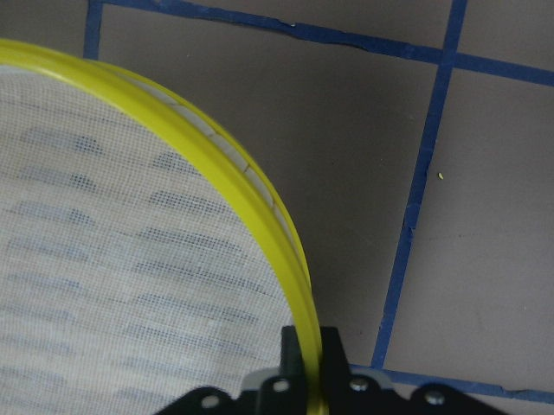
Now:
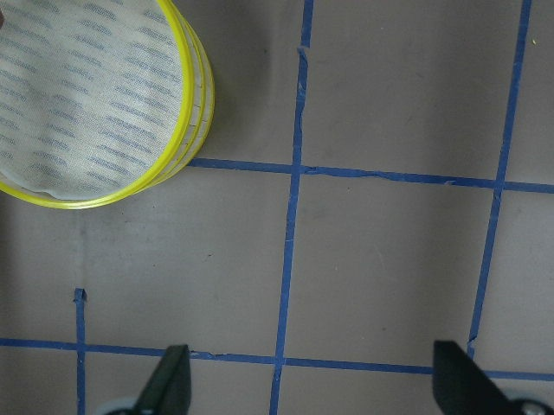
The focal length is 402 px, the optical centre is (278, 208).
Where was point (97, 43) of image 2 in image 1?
out of view
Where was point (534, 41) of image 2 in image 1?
[440, 176]
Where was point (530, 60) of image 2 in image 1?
[431, 204]
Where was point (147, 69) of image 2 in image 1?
out of view
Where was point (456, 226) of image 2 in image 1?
out of view
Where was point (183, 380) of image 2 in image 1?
on the gripper
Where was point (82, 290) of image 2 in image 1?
out of view
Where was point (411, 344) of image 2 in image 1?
out of view
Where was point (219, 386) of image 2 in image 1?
out of view
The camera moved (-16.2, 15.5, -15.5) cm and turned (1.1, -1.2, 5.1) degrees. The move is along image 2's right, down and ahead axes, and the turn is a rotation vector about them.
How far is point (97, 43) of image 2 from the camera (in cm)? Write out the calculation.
Same point in image 1: out of view, so can't triangulate
Estimated depth ≈ 35.3 cm
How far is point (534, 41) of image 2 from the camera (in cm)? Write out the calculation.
Same point in image 1: (440, 176)
Lens distortion: small
Corrected for the turn = (440, 176) rotated by (-1.1, 1.2, -5.1) degrees = (446, 169)
Shift in y = 169 − 41 = 128 px
Pixels from centre = 169 − 208 = -39 px
Depth = (focal length × move down − pixels from centre × move ahead) ÷ shift = (402 × 15.5 − (-39) × (-15.5)) ÷ 128 = (6231 − 604.5) ÷ 128 = 5626.5 ÷ 128 = 44.0 cm
